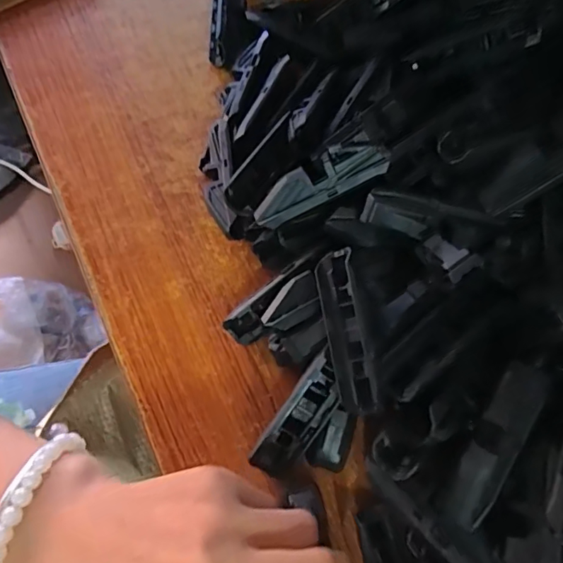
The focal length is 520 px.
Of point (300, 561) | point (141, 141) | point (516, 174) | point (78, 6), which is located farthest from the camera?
point (78, 6)

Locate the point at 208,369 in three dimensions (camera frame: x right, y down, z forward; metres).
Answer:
(-0.039, 0.047, 0.277)

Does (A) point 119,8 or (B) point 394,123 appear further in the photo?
(A) point 119,8

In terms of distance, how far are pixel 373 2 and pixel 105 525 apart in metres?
0.328

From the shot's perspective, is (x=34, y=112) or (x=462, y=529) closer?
(x=462, y=529)

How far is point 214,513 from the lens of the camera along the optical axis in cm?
19.6

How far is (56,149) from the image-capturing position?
31.9cm

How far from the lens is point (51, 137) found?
323 millimetres

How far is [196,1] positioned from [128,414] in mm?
307

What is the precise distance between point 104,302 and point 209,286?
0.058 meters

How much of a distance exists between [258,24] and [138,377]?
236mm

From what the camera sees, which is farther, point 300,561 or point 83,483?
point 83,483

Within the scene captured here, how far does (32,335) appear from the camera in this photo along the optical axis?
81.4cm

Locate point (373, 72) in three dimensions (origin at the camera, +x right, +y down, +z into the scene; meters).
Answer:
(0.053, -0.121, 0.299)

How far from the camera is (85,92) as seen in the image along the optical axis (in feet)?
1.090

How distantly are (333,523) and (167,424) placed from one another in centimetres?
9.6

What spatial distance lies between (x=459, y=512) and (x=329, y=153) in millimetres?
174

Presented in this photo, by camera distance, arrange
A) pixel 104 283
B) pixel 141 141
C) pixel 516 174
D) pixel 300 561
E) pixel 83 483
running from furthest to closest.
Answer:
pixel 141 141 → pixel 104 283 → pixel 516 174 → pixel 83 483 → pixel 300 561

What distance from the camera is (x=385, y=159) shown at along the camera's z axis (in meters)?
0.254

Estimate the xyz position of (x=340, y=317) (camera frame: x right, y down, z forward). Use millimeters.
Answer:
(27, 17, 239)

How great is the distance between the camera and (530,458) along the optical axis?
0.225 m

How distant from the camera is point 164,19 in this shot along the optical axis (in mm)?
364

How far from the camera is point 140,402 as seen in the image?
27.0 centimetres
